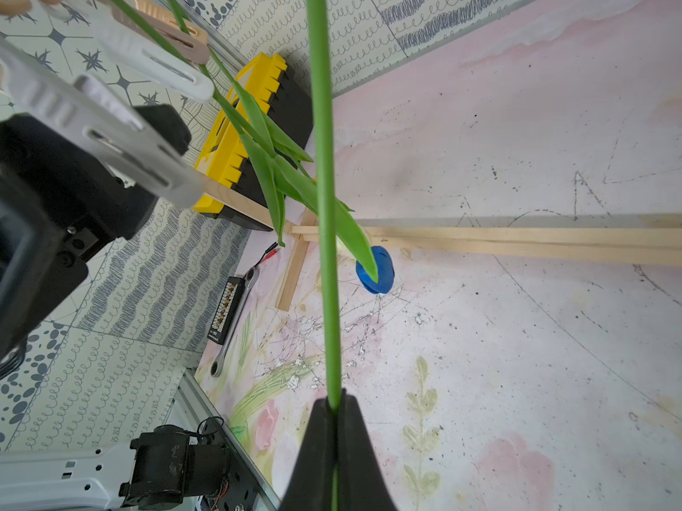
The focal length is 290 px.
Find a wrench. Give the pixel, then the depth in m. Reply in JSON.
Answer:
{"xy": [240, 314], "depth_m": 0.632}

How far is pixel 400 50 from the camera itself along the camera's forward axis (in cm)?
56.9

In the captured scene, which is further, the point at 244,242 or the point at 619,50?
the point at 244,242

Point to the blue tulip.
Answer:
[386, 274]

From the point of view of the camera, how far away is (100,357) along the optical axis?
1.954 feet

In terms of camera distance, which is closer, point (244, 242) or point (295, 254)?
point (295, 254)

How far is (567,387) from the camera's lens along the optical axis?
0.240 metres

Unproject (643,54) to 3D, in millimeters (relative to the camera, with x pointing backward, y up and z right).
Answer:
(-287, 184, 296)

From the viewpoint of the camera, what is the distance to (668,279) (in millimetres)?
224

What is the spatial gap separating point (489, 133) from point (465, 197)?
8.6 cm

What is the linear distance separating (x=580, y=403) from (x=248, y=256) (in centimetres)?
64.5

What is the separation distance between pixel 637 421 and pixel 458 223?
0.217 metres

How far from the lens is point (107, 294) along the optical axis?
594 mm

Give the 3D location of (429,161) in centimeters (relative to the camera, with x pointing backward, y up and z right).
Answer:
(-42.3, 12.9, 12.9)

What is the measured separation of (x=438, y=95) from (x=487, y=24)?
0.380 feet

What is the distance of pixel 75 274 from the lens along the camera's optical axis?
0.423 feet

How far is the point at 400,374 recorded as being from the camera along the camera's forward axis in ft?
1.106

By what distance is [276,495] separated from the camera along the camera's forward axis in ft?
1.291
